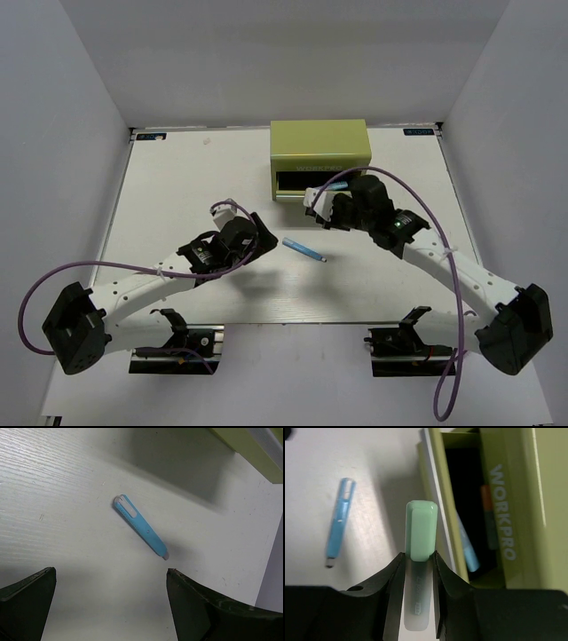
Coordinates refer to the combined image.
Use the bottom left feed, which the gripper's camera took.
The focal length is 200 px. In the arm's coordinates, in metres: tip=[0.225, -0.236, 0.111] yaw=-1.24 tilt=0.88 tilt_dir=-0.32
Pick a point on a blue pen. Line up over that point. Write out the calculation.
Blue pen: pixel (140, 527)
Going straight down, the gripper lands at: (62, 548)
Gap right in the picture ~ 0.105 m
Gap up in the picture ~ 0.018 m
Picture right, in the arm's axes = (cos(yaw), sin(yaw)) = (cos(-1.24), sin(-1.24)) = (0.325, -0.946)
Picture up, in the arm's axes = (-sin(yaw), cos(yaw)) = (0.946, 0.325)
Move = gap right * picture right + gap up * picture up = 0.105 * (0.325, -0.946) + 0.018 * (0.946, 0.325) = (0.051, -0.093) m
Goal = tip + move = (0.225, -0.236) + (0.051, -0.093) = (0.276, -0.329) m
Length of the move = sqrt(0.051**2 + (-0.093)**2) = 0.106 m
Already lined up (within 0.02 m)? 0.106 >= 0.02, so no
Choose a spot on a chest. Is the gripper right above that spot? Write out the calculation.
Chest: pixel (242, 446)
Going straight down, the gripper lands at: (62, 548)
Gap right in the picture ~ 0.154 m
Gap up in the picture ~ 0.107 m
Picture right, in the arm's axes = (cos(yaw), sin(yaw)) = (cos(-1.24), sin(-1.24)) = (0.325, -0.946)
Picture up, in the arm's axes = (-sin(yaw), cos(yaw)) = (0.946, 0.325)
Move = gap right * picture right + gap up * picture up = 0.154 * (0.325, -0.946) + 0.107 * (0.946, 0.325) = (0.151, -0.111) m
Goal = tip + move = (0.225, -0.236) + (0.151, -0.111) = (0.376, -0.347) m
Length of the move = sqrt(0.151**2 + (-0.111)**2) = 0.187 m
Lined up (within 0.02 m)? 0.187 >= 0.02, so no
